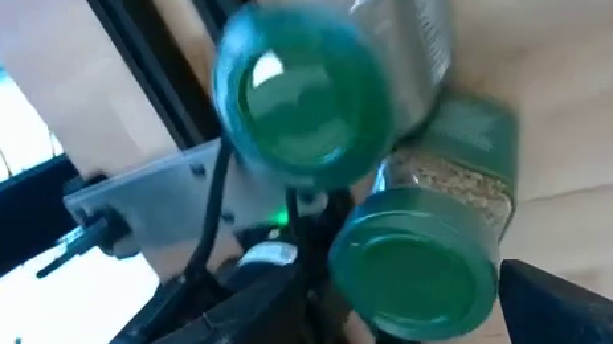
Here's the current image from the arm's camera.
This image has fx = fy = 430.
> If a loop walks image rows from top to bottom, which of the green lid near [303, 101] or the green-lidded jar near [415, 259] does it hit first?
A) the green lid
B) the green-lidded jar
A)
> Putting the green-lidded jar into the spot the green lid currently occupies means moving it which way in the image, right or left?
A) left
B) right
A)
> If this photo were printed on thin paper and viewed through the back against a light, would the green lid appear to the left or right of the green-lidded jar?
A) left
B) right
B)
